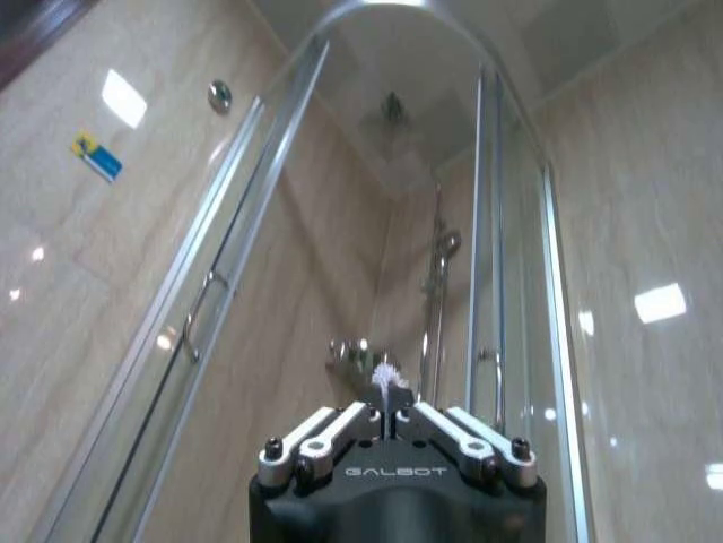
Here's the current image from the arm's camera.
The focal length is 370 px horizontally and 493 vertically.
Operator: I'd like to know how much farther pixel 202,57 is than pixel 201,238 from where the camera is. Report lengths in m. Return JSON.
Robot: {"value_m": 0.19}
Operator: what is distance between pixel 391,114 and pixel 293,402
Report lengths in m. Return JSON.
Robot: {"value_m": 1.00}
Operator: I need to know: is pixel 391,114 over 1.1 m from the camera? Return JSON.
Robot: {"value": true}
Operator: In this picture, how far from the camera is pixel 214,53 (m)? Return JSON.
Robot: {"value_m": 1.51}
Operator: Given pixel 149,94 and the glossy wall tiles located at 661,303, return the one farther from the camera. Return JSON.
Robot: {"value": "pixel 149,94"}
Operator: Distance from the glossy wall tiles located at 661,303 to pixel 201,238 (m)? Return JSON.
Robot: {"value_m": 1.42}
Operator: How distant is pixel 149,94 from pixel 214,53 (m)? Return JSON.
Robot: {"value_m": 0.34}
Operator: Let me know the depth of pixel 364,377. Report lengths in m. Return JSON.
Robot: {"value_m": 1.53}
